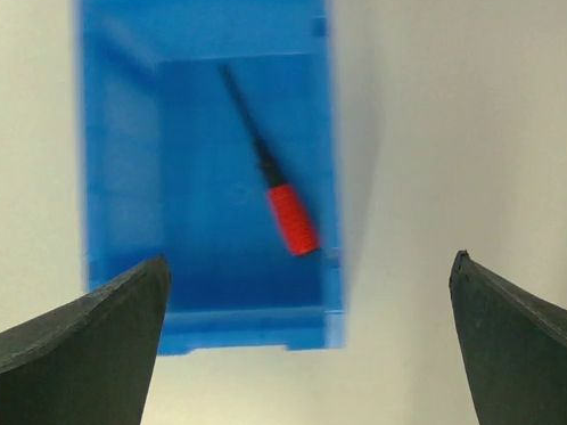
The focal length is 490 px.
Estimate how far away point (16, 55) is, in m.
0.40
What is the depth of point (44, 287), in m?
0.40
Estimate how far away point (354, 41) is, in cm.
39.7
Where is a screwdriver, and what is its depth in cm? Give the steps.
Location: (295, 227)
Endpoints: (226, 64), (307, 253)
Size in the image = √((307 - 226)² + (253 - 64)²) = 206 px
Actual size ≈ 16.5 cm
Distance from the camera = focal length × actual size / size in the image = 490 × 16.5 / 206 = 39.2 cm
